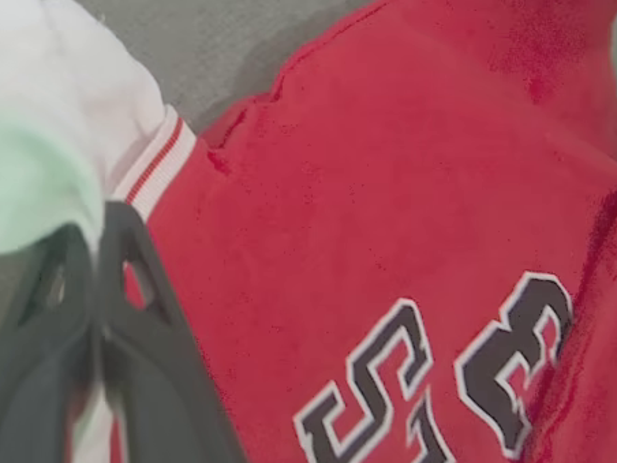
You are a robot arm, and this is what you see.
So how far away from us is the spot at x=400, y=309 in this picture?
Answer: 26.0 centimetres
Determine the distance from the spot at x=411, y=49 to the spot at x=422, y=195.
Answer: 6.0 centimetres
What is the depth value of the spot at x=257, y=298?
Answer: 22.0 centimetres
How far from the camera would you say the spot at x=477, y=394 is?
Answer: 27.5 centimetres
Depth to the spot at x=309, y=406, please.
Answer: 22.3 centimetres
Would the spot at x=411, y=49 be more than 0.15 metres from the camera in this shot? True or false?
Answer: true
